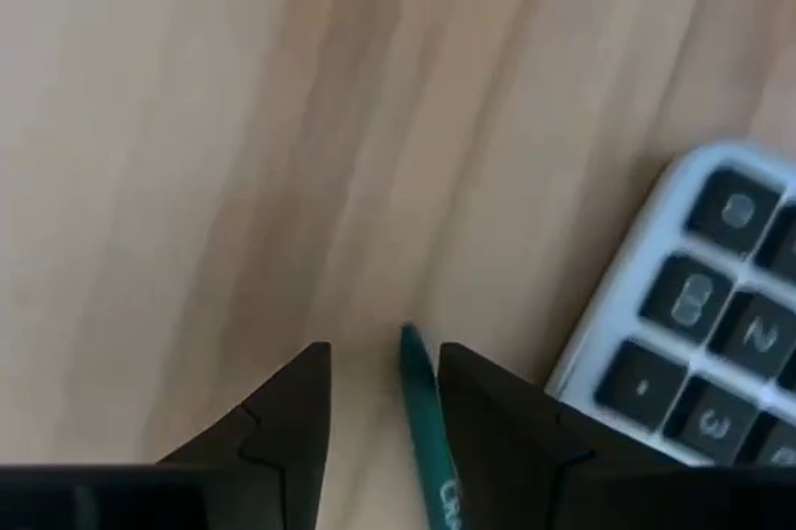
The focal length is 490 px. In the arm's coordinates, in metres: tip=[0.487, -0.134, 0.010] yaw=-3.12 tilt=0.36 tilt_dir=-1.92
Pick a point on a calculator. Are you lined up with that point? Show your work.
Calculator: pixel (729, 334)
Spot straight below the gripper: (389, 356)
Offset right in the image ≈ 0.073 m
Offset up in the image ≈ 0.006 m
Image right, in the arm's axes = (cos(yaw), sin(yaw)) = (cos(-3.12), sin(-3.12)) = (-1.000, -0.022)
Image up, in the arm's axes = (-sin(yaw), cos(yaw)) = (0.022, -1.000)
Move = offset right × image right + offset up × image up = 0.073 × (-1.000, -0.022) + 0.006 × (0.022, -1.000) = (-0.073, -0.008) m
New position = tip + move = (0.487, -0.134) + (-0.073, -0.008) = (0.414, -0.142) m
Distance to move = √((-0.073)² + (-0.008)²) = 0.073 m
Lined up (within 0.02 m)? 0.073 ≥ 0.02, so no
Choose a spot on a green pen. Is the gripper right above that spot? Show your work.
Green pen: pixel (429, 450)
Spot straight below the gripper: (389, 356)
Offset right in the image ≈ 0.010 m
Offset up in the image ≈ -0.021 m
Image right, in the arm's axes = (cos(yaw), sin(yaw)) = (cos(-3.12), sin(-3.12)) = (-1.000, -0.022)
Image up, in the arm's axes = (-sin(yaw), cos(yaw)) = (0.022, -1.000)
Move = offset right × image right + offset up × image up = 0.010 × (-1.000, -0.022) + (-0.021) × (0.022, -1.000) = (-0.010, 0.021) m
New position = tip + move = (0.487, -0.134) + (-0.010, 0.021) = (0.477, -0.113) m
Distance to move = √((-0.010)² + 0.021²) = 0.023 m
Lined up (within 0.02 m)? 0.023 ≥ 0.02, so no
